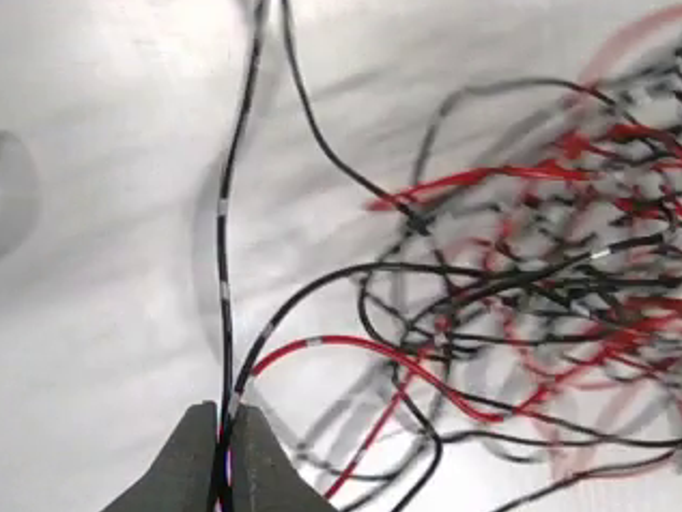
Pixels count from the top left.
Q: In terms of depth, which comes first from the camera: the surface at (196,20) or the surface at (308,353)?
A: The surface at (196,20)
Q: Estimate the real-world distance between the surface at (16,128) and the surface at (140,280). Roughly is fine.
A: 4 cm
Q: Find the real distance, not the image one, between the surface at (257,132) and the surface at (196,20). Roughly is fine.
A: 3 cm
Q: What's the depth of the surface at (257,145) in this frame? Roughly is fine.
A: 19 cm
Q: From where this photo was taken, how far away is the surface at (16,128)? Roughly is fine.
A: 17 cm
Q: In this image, is the surface at (24,201) over 8.7 cm away from the camera? Write 1 for yes and 0 for no.
A: 1
